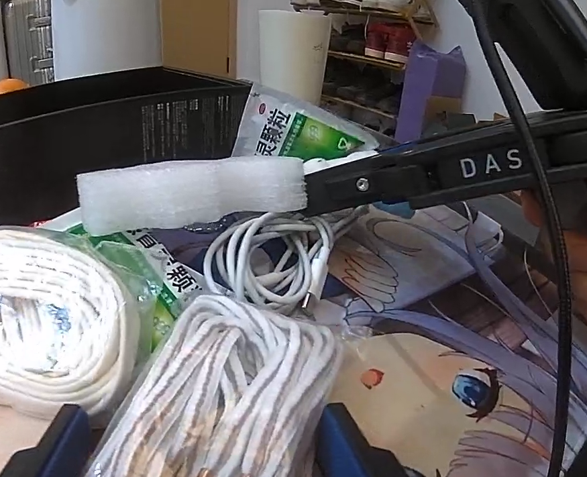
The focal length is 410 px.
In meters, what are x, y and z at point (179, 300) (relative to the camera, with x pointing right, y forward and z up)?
(-0.041, 0.144, -0.022)

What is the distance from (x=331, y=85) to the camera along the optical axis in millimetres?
1864

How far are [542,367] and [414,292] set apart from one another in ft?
0.253

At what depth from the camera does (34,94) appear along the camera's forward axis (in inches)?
9.09

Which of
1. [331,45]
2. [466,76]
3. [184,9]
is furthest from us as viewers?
[184,9]

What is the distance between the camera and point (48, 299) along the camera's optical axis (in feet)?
0.364

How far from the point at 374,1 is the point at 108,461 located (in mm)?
1729

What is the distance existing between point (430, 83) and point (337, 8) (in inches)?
22.45

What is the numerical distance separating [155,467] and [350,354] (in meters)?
0.092

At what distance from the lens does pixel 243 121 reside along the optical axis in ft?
0.692

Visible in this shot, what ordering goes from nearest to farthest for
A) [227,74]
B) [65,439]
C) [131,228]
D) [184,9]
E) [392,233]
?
[65,439] < [131,228] < [392,233] < [184,9] < [227,74]

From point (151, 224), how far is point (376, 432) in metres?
0.108

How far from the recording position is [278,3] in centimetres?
220.2

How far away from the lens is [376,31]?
153.5 cm

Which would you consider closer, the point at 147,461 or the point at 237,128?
the point at 147,461

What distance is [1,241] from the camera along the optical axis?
118 millimetres

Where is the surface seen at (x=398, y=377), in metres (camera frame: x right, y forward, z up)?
(0.042, 0.150, -0.051)

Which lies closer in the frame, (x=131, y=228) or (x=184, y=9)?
(x=131, y=228)

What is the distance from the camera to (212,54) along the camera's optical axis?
8.378 feet

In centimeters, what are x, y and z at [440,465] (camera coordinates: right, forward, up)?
(5.3, 11.7, -7.2)

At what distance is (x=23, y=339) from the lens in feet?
0.337

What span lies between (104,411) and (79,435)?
1.5 centimetres

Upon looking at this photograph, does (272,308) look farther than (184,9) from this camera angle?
No
